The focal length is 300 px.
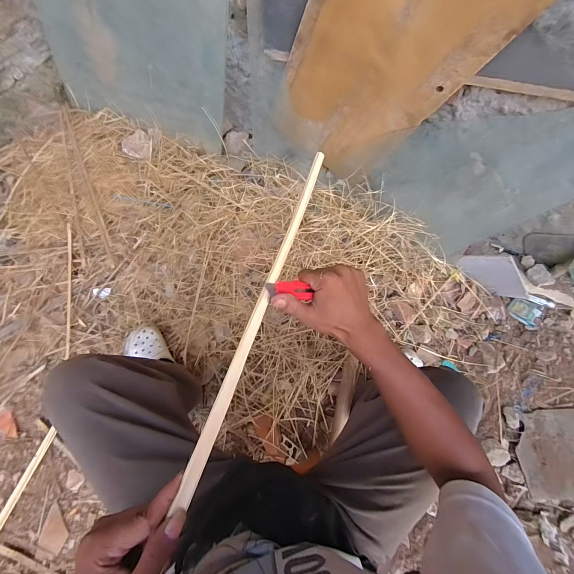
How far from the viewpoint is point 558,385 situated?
0.902m

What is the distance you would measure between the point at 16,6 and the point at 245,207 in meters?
1.012

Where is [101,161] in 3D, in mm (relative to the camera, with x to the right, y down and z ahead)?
(-661, -448, 1075)

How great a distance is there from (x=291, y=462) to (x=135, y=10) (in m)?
1.349

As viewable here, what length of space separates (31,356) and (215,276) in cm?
57.4

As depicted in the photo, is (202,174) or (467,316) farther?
(202,174)

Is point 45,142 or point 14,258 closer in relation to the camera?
point 14,258

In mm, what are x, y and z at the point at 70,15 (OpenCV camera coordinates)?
(-685, -862, 958)

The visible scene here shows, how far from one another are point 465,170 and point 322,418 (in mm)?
777

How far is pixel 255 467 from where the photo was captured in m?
0.472

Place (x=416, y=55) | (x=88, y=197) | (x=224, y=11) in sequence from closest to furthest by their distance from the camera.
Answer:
(x=416, y=55) < (x=224, y=11) < (x=88, y=197)

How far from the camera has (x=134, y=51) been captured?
0.950m

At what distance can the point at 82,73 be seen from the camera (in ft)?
3.567

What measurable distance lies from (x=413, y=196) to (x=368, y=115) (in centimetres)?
27.2

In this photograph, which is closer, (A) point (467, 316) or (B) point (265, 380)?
(B) point (265, 380)

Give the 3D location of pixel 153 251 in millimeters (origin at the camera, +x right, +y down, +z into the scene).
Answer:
(-445, -119, 1007)

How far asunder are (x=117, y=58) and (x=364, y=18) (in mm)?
818

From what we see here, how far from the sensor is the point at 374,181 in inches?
38.31

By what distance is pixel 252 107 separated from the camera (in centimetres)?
106.6

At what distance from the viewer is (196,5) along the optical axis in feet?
2.713

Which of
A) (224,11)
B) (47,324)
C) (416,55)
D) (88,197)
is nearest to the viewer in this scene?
(416,55)

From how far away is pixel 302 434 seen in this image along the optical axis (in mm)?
845

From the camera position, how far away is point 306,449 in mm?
832
